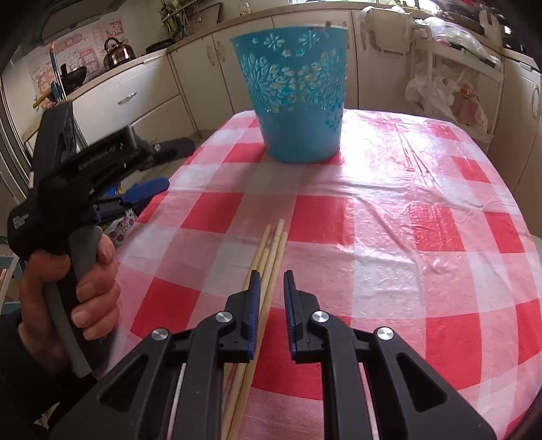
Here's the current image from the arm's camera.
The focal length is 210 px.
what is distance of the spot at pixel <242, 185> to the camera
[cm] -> 23.1 cm from the camera.
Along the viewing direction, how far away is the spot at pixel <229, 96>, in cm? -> Depth: 107.6 cm.
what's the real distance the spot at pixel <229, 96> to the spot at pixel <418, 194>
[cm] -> 124.6 cm or so.
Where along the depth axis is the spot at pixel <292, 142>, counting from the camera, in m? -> Estimated at 0.221 m.
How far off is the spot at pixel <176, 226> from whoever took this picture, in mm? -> 205 mm.
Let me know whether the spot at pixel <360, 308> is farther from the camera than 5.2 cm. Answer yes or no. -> yes
